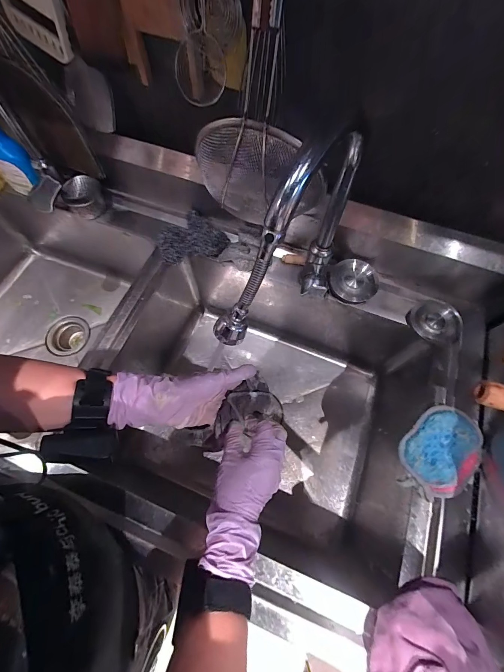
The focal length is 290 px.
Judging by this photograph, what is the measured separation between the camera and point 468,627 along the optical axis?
330 mm

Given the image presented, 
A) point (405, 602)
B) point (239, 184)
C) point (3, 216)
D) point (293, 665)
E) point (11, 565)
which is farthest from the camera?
point (293, 665)

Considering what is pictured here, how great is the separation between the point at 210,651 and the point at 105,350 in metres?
0.404

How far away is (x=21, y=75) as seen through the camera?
1.390 ft

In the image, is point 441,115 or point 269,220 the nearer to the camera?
point 269,220

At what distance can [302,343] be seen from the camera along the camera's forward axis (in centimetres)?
75.3

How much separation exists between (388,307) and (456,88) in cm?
30.8

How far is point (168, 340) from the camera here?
30.10 inches

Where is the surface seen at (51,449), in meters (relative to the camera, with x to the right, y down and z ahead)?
(-0.200, 0.114, 0.292)

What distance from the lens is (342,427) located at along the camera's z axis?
687mm

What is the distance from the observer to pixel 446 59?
0.317 meters

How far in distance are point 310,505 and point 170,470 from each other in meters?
0.310

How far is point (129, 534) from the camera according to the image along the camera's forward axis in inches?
15.34

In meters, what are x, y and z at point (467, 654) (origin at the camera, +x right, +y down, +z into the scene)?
(0.229, 0.339, 0.311)

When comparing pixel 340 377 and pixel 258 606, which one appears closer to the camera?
pixel 258 606

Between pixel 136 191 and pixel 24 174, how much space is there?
0.198m

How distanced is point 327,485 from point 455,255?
51.3 cm

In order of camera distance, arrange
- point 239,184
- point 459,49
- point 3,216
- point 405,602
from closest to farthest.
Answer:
point 459,49
point 405,602
point 239,184
point 3,216

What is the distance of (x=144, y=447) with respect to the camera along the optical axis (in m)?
0.660

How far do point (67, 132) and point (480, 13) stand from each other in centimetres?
58.2

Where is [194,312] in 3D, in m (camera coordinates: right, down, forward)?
(-0.152, -0.063, 0.772)

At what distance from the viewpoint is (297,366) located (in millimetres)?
748

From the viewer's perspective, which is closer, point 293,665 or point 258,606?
point 258,606
